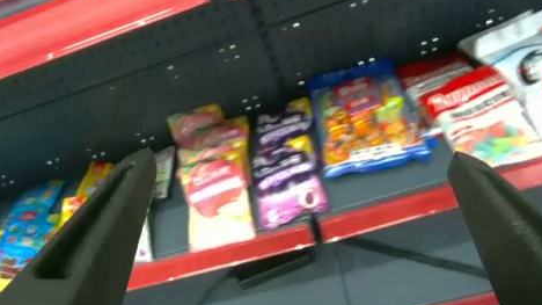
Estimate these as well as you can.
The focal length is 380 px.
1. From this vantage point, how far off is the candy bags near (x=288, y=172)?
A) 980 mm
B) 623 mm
B) 623 mm
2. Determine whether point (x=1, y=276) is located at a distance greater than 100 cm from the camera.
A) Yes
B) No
B) No
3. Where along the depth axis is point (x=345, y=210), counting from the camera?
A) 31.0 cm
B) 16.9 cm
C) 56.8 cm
C) 56.8 cm
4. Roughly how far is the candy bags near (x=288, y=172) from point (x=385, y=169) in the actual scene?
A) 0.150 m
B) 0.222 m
A) 0.150 m
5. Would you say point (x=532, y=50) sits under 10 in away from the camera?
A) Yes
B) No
B) No
